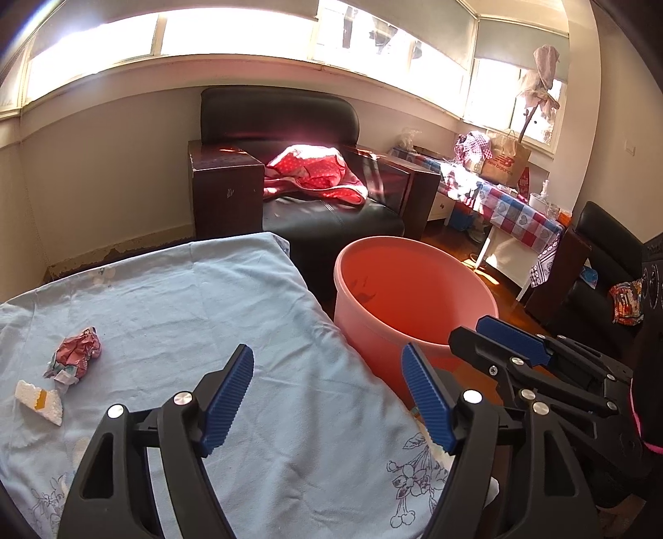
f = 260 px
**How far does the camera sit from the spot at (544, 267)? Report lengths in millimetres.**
I'd estimate 993 millimetres.

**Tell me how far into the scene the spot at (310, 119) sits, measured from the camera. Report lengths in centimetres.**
104 centimetres or so.

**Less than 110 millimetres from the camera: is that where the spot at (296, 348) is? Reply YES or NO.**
NO

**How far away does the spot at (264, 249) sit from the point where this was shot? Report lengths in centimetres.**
Close to 37 centimetres.

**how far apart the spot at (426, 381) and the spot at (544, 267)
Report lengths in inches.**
Roughly 56 inches in a straight line.

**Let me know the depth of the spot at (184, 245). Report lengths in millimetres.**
The depth is 333 millimetres.

